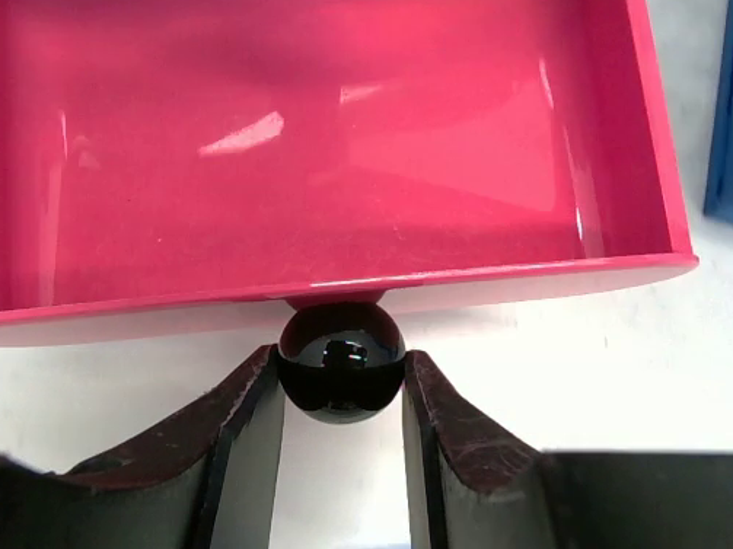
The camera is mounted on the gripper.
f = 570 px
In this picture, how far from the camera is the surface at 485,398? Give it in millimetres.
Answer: 230 millimetres.
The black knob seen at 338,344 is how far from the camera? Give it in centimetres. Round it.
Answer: 13 centimetres.
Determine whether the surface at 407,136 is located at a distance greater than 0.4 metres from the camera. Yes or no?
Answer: No.
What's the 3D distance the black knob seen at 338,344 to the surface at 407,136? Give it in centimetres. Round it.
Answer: 7 centimetres.
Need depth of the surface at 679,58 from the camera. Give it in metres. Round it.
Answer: 0.27 metres.
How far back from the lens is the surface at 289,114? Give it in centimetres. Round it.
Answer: 17 centimetres.
